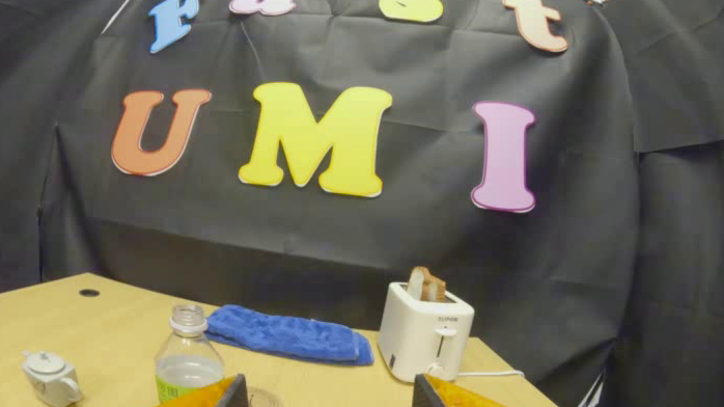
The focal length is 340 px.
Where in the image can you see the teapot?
(51, 376)

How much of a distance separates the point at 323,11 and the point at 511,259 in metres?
0.986

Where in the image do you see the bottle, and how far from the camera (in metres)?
(186, 361), 0.221 metres

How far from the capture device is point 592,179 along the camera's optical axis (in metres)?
0.700

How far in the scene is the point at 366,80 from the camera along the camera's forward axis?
2.766ft

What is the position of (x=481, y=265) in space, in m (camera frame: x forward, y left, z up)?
(0.726, -0.280, -0.157)

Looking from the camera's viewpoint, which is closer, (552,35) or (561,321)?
(561,321)

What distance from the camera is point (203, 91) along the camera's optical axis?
870 mm

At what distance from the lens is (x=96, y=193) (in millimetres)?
810

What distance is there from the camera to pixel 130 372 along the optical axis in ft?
1.150

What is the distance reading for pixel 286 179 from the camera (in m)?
0.802

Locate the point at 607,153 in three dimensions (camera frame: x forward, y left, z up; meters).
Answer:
(0.700, -0.653, 0.169)

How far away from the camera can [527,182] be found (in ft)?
2.388

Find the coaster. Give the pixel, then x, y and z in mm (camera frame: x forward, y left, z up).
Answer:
[262,404], at (359, 131, -307)

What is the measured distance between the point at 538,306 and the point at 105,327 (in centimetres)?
96.8

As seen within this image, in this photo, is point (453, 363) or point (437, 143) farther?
point (437, 143)

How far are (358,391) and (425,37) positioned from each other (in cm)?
100.2

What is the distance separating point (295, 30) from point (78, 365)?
109.0 centimetres

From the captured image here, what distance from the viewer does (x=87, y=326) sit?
1.473 ft

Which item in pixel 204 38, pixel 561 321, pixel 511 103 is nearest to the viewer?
pixel 561 321
